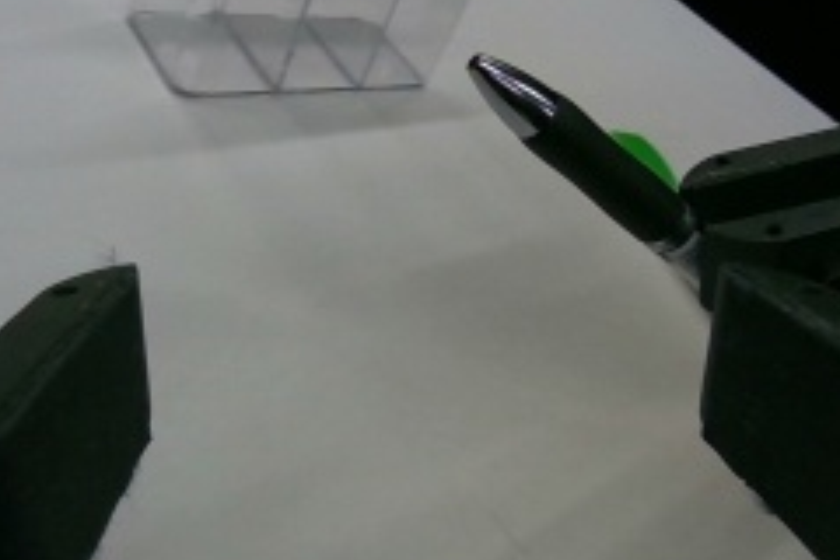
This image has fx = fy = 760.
A grasp on the black pen requires a jaw opening of about 10 millimeters.
